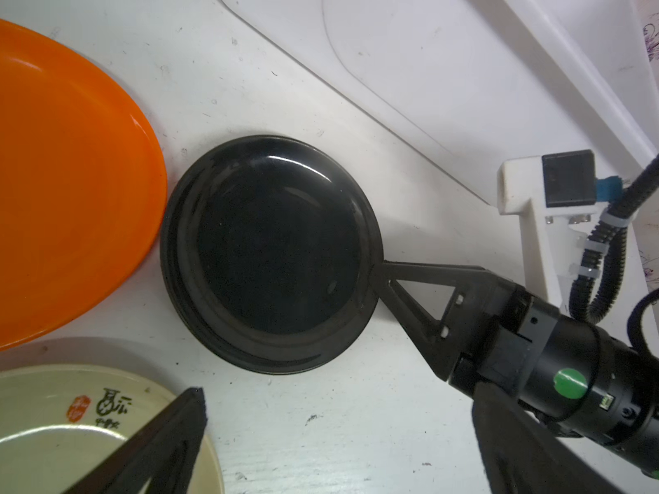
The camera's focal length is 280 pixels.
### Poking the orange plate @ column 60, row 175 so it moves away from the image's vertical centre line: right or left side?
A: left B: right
B

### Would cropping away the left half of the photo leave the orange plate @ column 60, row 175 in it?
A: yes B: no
B

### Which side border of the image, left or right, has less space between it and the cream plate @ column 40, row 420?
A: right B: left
B

